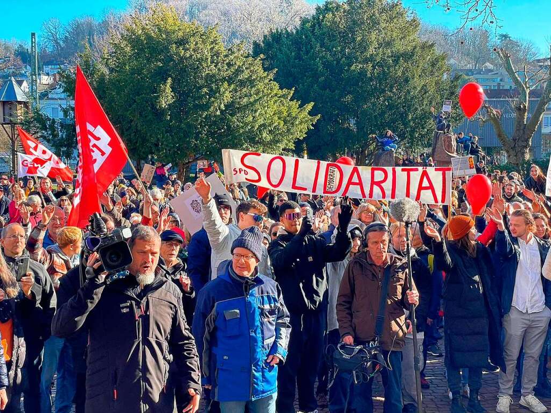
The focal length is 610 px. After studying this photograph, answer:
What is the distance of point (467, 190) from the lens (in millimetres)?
8384

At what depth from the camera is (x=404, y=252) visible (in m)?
5.66

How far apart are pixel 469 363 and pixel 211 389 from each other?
2.45 metres

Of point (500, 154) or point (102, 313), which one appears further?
point (500, 154)

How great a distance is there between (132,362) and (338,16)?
36.2 metres

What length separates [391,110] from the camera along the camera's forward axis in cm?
3691

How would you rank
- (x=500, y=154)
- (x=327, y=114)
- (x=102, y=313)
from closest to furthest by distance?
(x=102, y=313), (x=327, y=114), (x=500, y=154)

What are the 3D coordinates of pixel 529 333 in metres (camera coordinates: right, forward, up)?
(2.33, 5.64, -1.17)

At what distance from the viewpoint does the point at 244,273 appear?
158 inches

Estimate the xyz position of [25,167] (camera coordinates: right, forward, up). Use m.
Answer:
(-5.01, 12.33, 0.78)

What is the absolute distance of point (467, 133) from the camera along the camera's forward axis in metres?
53.9

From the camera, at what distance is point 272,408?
4.04 m

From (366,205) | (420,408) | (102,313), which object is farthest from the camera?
(366,205)

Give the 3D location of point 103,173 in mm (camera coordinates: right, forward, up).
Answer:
(-1793, 6394, 342)

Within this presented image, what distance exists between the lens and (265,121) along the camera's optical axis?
28.1 meters

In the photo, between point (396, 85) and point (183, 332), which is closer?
point (183, 332)

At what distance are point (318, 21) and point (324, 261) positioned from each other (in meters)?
34.5

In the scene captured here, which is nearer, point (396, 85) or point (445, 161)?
point (445, 161)

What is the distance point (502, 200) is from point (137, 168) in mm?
25835

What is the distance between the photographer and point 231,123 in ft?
88.9

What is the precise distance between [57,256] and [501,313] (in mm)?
4051

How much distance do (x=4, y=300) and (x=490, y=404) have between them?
432 cm

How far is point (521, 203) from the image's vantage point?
7.02 metres
